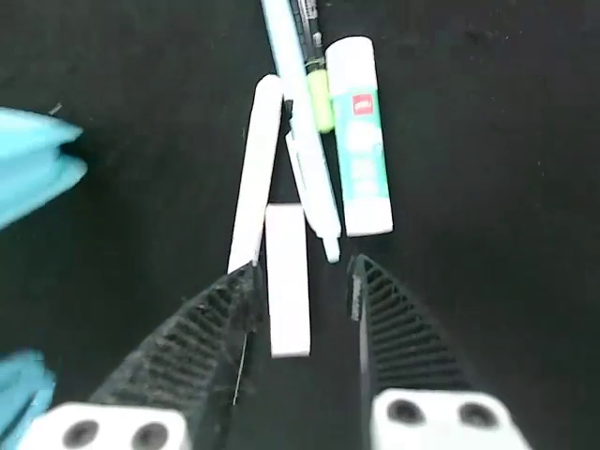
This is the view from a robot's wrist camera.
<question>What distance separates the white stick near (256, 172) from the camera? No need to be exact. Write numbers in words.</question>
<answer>One hundred ninety-one millimetres</answer>
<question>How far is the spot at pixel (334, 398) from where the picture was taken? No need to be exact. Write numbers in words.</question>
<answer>One hundred ninety-two millimetres</answer>
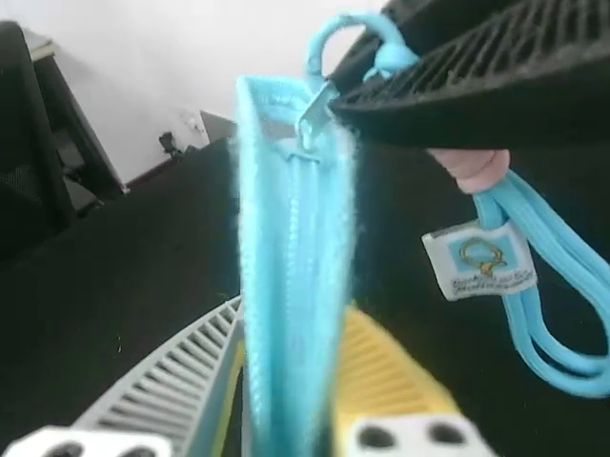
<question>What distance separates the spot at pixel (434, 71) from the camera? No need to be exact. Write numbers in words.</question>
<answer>One hundred twenty-one millimetres</answer>
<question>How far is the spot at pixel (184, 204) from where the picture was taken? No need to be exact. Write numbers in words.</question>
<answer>Four hundred ninety-six millimetres</answer>
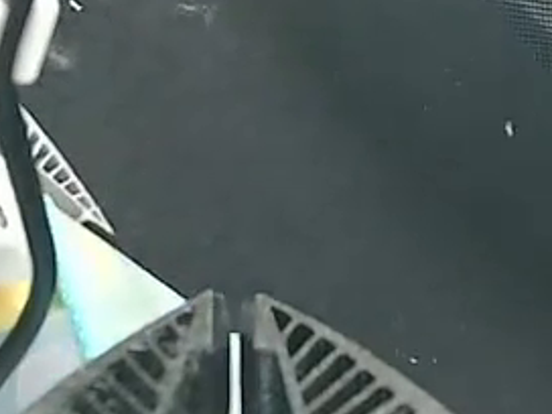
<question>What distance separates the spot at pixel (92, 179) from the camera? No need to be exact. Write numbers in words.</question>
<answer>Three hundred eighty-eight millimetres</answer>
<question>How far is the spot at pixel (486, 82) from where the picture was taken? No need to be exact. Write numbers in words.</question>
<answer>Five hundred six millimetres</answer>
